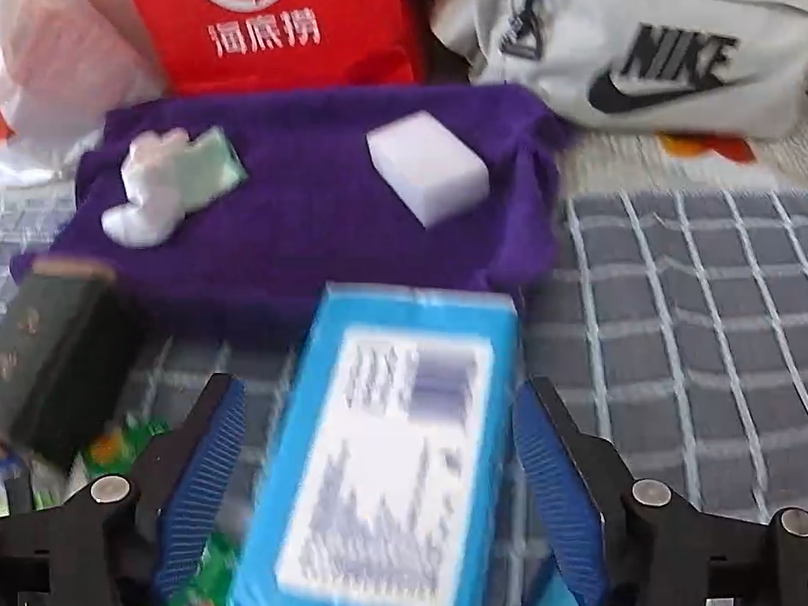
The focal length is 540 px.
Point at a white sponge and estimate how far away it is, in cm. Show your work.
Location: (422, 161)
Edges: (396, 192), (459, 139)
Span in pixels = sqrt((459 - 396)^2 + (192 - 139)^2) = 82 px
Actual span: about 5.6 cm
Depth = focal length * actual span / span in pixels = 540 * 5.6 / 82 = 36.9 cm
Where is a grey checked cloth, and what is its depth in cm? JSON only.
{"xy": [770, 353], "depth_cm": 24.2}
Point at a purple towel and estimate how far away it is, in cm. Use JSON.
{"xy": [244, 270], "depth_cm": 34.5}
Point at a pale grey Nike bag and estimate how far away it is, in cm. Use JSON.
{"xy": [635, 16], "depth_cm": 31.7}
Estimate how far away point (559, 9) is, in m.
0.338
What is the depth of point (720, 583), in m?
0.054
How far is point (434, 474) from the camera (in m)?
0.187
